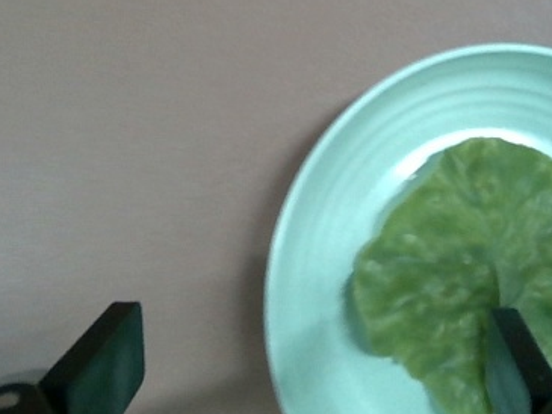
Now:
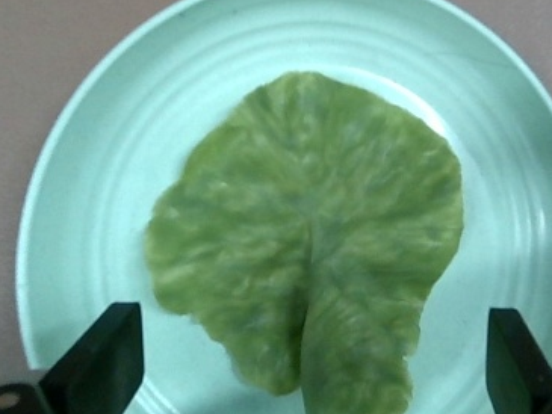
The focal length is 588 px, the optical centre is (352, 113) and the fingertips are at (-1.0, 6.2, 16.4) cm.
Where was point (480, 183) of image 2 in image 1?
out of view
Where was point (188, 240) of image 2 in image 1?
[391, 291]
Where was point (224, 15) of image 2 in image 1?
[414, 87]
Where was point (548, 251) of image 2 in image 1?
out of view
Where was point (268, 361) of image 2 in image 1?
[466, 397]
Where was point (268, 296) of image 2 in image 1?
[459, 338]
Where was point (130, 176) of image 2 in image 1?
[339, 235]
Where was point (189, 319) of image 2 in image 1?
[392, 360]
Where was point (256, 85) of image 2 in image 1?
[440, 147]
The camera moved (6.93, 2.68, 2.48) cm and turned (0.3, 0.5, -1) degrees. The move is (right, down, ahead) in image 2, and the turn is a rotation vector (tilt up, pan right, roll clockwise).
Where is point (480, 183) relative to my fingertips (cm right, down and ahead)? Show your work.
Match in image 1: out of view, so can't triangulate
Depth by eye: about 23.1 cm
Right of the camera = (x - centre x) * depth / focal length = (480 - 352) * 23.1 / 588 = 5.0 cm
Down from the camera = (y - centre y) * depth / focal length = (183 - 113) * 23.1 / 588 = 2.8 cm
Offset = (right, down, depth) - fingertips = (5.0, 2.8, 23.1) - (-1.0, 6.2, 16.4) = (6.0, -3.4, 6.7) cm
Is that point where the fingertips would close? no
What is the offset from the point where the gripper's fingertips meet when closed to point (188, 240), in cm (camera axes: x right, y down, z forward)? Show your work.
Match in image 1: (391, 291)
Lens distortion: small
Corrected for the turn = (391, 291) rotated by (-0.3, -0.5, 1) degrees = (383, 295)
Parallax in x = 383 - 188 = 195 px
Pixels from centre = 383 - 352 = 31 px
Depth = (focal length * move right - pixels from centre * move ahead) / parallax = (588 * 6.93 - 31 * 2.48) / 195 = (4074.84 - 76.88) / 195 = 3997.96 / 195 = 20.5 cm
Right of the camera = (x - centre x) * depth / focal length = (188 - 352) * 20.5 / 588 = -5.7 cm
Down from the camera = (y - centre y) * depth / focal length = (240 - 113) * 20.5 / 588 = 4.4 cm
Offset = (right, down, depth) - fingertips = (-5.7, 4.4, 20.5) - (-1.0, 6.2, 16.4) = (-4.7, -1.8, 4.1) cm
Is that point where the fingertips would close? no
